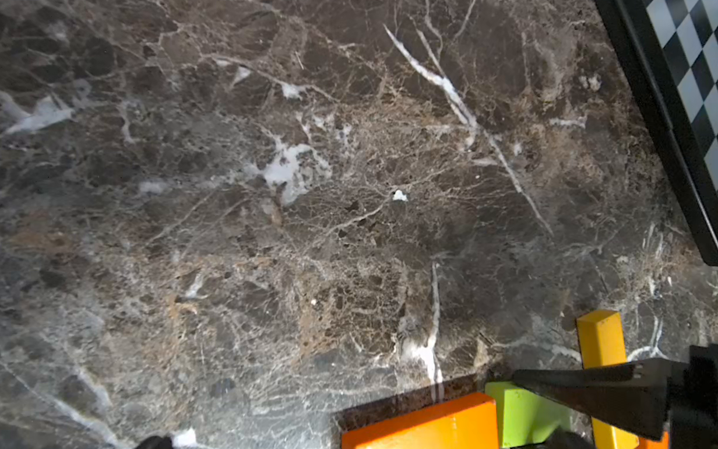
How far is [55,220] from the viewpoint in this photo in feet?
0.453

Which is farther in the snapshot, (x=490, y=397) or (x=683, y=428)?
(x=490, y=397)

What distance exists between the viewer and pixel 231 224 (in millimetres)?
167

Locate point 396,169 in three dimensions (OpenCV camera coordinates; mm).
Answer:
(20, -27, 211)

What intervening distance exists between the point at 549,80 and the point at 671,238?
0.191 metres

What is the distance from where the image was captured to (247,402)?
16.5cm

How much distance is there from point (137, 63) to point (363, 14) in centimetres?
11.3

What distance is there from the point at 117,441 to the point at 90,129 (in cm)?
10.8

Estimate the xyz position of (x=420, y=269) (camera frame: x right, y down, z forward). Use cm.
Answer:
(3.3, 2.3, 21.4)

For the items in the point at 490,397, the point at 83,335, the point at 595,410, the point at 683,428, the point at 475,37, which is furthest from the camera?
the point at 475,37

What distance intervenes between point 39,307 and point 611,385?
239 millimetres

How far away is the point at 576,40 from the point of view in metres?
0.300

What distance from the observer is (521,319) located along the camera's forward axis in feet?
0.821

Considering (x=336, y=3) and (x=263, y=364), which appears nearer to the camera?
(x=263, y=364)

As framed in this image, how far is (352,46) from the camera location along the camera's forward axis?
202mm

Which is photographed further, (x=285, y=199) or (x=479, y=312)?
(x=479, y=312)

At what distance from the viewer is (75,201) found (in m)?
0.141

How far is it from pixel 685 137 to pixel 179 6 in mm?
381

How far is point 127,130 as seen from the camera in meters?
0.151

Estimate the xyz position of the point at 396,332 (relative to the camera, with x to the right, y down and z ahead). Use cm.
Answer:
(1.9, 5.3, 20.4)

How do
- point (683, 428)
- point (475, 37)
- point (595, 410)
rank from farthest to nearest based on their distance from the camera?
point (475, 37)
point (595, 410)
point (683, 428)

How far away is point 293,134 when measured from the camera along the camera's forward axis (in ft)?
0.602

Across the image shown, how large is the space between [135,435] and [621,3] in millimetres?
398
